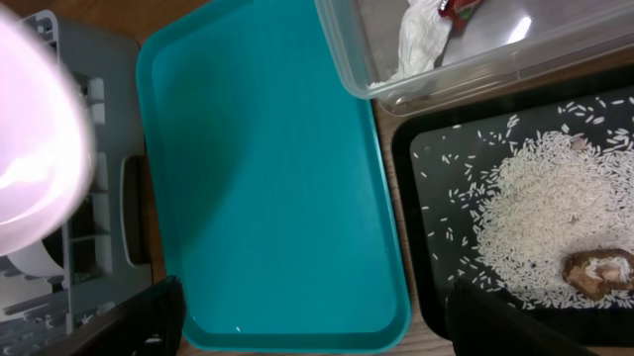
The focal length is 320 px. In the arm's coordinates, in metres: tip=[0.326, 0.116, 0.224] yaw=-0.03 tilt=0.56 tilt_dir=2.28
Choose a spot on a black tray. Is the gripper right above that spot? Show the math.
Black tray: at (595, 326)
Going straight down, the gripper lands at: (407, 208)
Error right in the image ≈ 0.144 m
Error up in the image ≈ -0.085 m
Image right, in the arm's axes = (cos(yaw), sin(yaw)) = (cos(-0.03), sin(-0.03)) = (1.000, -0.030)
Image up, in the arm's axes = (-sin(yaw), cos(yaw)) = (0.030, 1.000)
Move = error right * image right + error up * image up = 0.144 * (1.000, -0.030) + (-0.085) * (0.030, 1.000) = (0.141, -0.089) m
Target = tip + move = (0.326, 0.116) + (0.141, -0.089) = (0.467, 0.027) m
Distance to move = sqrt(0.141^2 + (-0.089)^2) = 0.167 m
Lined up (within 0.02 m)? 0.167 >= 0.02, so no
